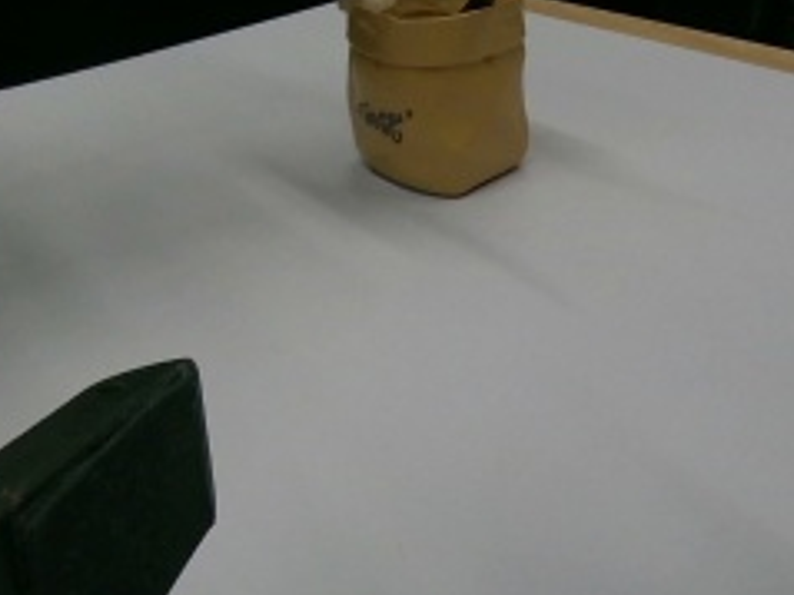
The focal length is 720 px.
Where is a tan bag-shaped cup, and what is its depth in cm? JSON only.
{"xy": [433, 54], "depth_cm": 28.2}
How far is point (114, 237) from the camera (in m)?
0.308
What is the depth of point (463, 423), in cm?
21.3
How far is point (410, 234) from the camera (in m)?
0.298
